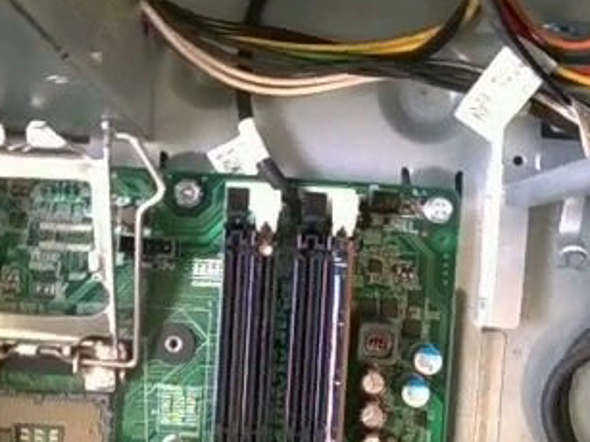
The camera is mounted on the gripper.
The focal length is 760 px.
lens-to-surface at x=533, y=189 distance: 200 mm
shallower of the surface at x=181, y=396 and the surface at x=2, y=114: The surface at x=2, y=114
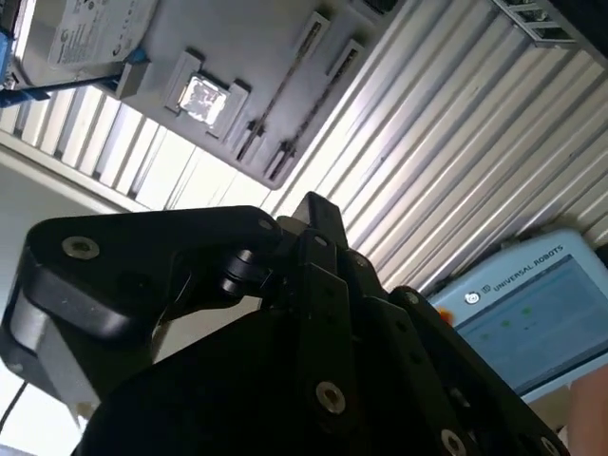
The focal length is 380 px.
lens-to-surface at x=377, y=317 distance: 93 mm
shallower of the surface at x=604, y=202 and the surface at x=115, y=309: The surface at x=115, y=309
